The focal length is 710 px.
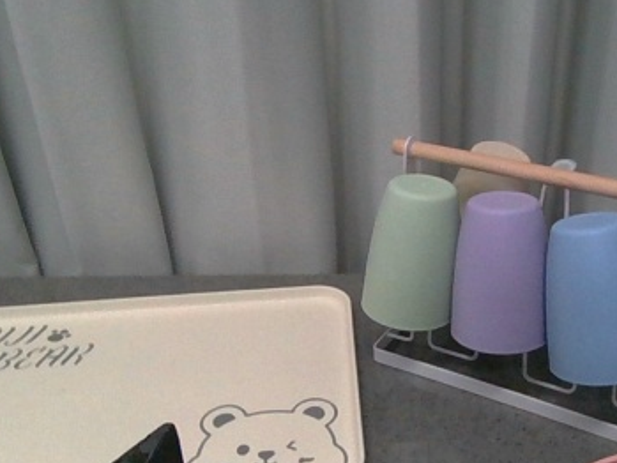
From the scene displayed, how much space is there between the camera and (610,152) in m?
0.68

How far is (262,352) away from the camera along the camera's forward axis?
632mm

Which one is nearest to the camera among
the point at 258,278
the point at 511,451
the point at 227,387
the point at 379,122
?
the point at 511,451

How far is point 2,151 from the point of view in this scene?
29.50 inches

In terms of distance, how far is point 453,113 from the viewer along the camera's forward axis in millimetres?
699

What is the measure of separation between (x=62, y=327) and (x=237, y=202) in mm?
204

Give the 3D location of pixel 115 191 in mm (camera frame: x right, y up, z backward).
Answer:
(-187, 38, -729)

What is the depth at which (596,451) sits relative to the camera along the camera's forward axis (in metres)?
0.48

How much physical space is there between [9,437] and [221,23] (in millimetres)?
381

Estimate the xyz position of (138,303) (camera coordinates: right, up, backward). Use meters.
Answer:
(-0.164, -0.072, -0.715)

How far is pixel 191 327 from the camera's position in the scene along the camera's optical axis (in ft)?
2.23

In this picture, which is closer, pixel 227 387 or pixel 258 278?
pixel 227 387

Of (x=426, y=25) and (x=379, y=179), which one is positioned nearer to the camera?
(x=426, y=25)

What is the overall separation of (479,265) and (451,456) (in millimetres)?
142

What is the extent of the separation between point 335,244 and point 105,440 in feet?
1.02

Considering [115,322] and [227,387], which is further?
[115,322]

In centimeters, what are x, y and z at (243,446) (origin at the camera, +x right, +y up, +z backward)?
(-4.8, -16.1, -52.6)

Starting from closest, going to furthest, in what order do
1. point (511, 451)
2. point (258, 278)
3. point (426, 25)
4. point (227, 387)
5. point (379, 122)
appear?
point (511, 451), point (227, 387), point (426, 25), point (379, 122), point (258, 278)

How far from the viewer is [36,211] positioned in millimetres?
774

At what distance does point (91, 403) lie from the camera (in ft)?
1.94

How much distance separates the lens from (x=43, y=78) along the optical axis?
26.35 inches

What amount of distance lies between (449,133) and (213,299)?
0.945 feet

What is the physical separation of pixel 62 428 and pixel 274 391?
6.52 inches
